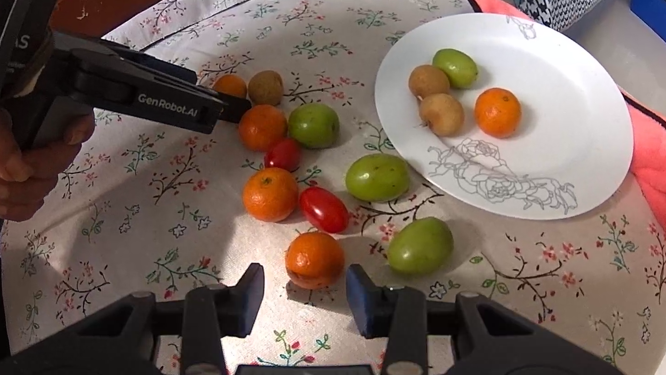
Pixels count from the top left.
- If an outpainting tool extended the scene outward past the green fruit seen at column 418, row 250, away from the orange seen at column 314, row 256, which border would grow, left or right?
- right
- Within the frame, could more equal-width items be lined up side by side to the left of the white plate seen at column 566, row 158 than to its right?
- yes
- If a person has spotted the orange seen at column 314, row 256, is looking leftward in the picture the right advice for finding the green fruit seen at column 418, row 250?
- no
